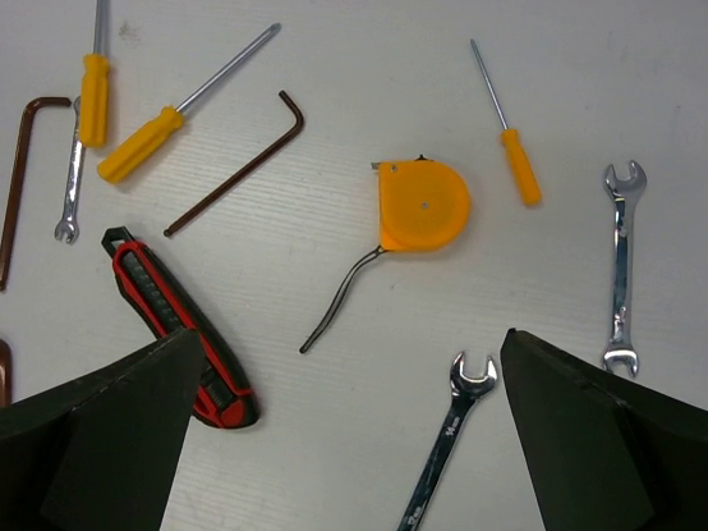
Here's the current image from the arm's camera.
Sweeping a ruler's edge top-to-bottom across the picture, which object does it meet first, the red-and-black utility knife at [226, 401] or the small silver wrench at [67, 230]? Format: JSON

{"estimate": "the small silver wrench"}

Seen from the camera, in which direction would pushing the red-and-black utility knife at [226, 401] sideways first bring it nearer to the small silver wrench at [67, 230]: left or right? Format: JSON

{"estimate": "left"}

To give the red-and-black utility knife at [226, 401] more sideways clearance from the small silver wrench at [67, 230], which way should the red-and-black utility knife at [226, 401] be slid in the image, left or right? Format: JSON

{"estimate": "right"}

Should someone who says the screwdriver at [155, 132] appears right of the gripper in the wrist camera view be corrected? Format: JSON

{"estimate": "yes"}

If a printer prints this photo starting from its bottom edge, which of the small silver wrench at [67, 230] or the red-and-black utility knife at [226, 401] gets printed first? Format: JSON

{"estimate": "the red-and-black utility knife"}

